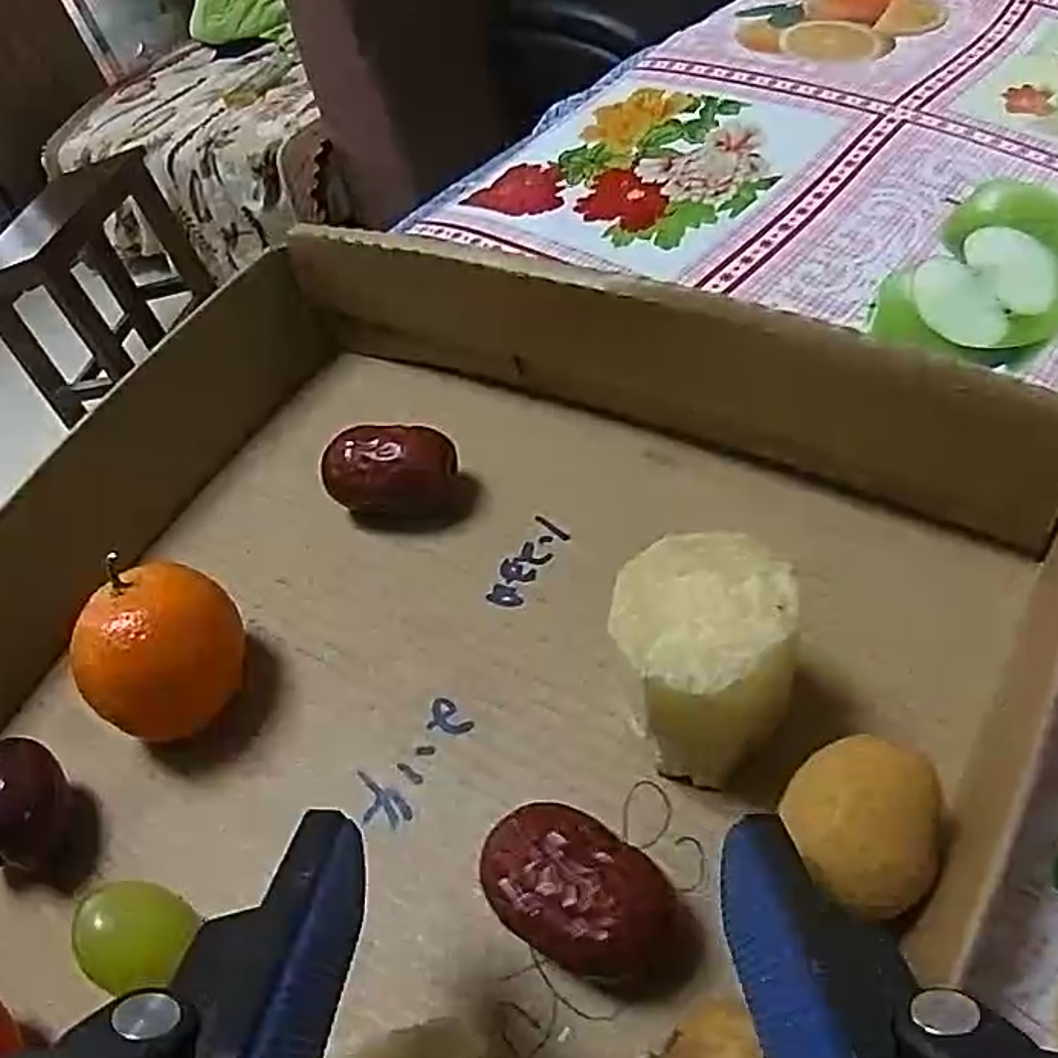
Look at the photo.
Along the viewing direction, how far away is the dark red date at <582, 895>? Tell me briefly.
About 13.0 centimeters from the camera.
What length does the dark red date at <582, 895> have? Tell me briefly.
Approximately 3.3 centimeters.
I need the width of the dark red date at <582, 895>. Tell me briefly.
Just about 2.1 centimeters.
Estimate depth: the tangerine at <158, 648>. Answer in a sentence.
That's 16.8 centimeters.
